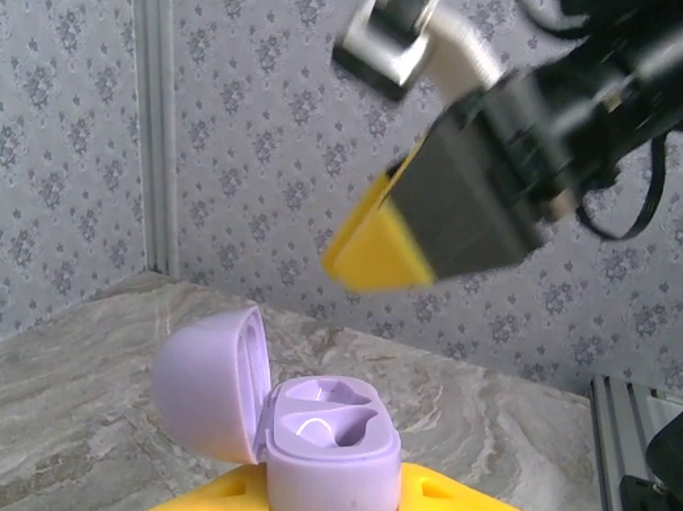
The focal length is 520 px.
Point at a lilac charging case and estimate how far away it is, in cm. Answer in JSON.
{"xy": [324, 435], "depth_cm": 7.7}
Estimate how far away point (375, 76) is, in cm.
23.6
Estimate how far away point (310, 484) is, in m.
0.07
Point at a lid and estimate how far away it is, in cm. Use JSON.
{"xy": [210, 371], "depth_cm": 7.4}
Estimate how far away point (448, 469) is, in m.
0.53
